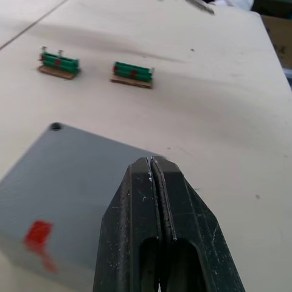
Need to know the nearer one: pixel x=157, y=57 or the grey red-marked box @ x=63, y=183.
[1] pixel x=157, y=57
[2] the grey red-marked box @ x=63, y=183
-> [2]
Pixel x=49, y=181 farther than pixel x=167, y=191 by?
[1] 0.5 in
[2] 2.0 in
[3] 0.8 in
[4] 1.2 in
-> [2]
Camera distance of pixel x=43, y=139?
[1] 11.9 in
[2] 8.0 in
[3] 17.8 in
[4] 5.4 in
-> [4]
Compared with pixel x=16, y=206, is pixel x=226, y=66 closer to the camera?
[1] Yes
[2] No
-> [2]
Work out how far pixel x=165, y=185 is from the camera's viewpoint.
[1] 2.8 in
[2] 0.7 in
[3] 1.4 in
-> [1]
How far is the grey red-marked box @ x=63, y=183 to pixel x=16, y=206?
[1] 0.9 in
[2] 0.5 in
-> [1]
